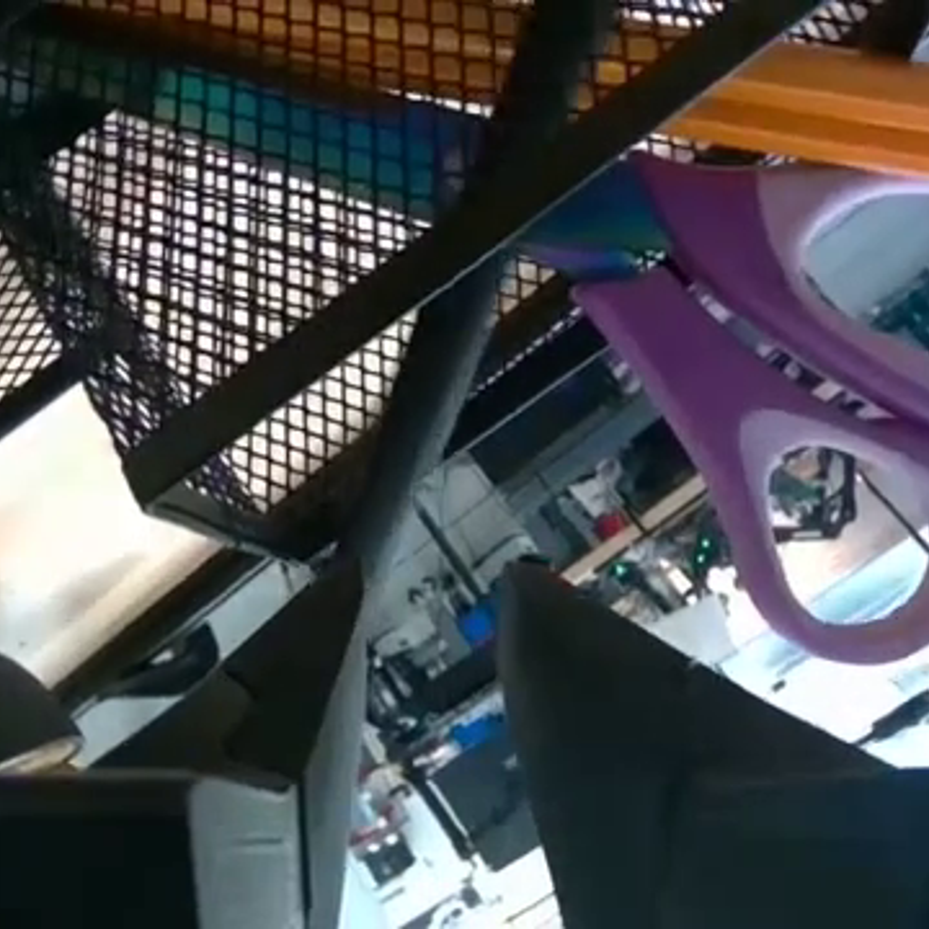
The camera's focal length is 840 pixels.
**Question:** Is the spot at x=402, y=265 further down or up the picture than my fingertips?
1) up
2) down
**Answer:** 1) up

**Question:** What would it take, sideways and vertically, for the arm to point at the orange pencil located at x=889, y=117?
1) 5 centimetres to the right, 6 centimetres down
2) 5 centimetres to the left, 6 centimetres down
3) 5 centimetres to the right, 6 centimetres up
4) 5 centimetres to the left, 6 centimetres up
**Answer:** 3) 5 centimetres to the right, 6 centimetres up

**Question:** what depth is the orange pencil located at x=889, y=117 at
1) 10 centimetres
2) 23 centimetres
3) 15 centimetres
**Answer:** 1) 10 centimetres

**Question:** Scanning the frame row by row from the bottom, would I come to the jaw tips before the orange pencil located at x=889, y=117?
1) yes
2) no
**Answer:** 1) yes

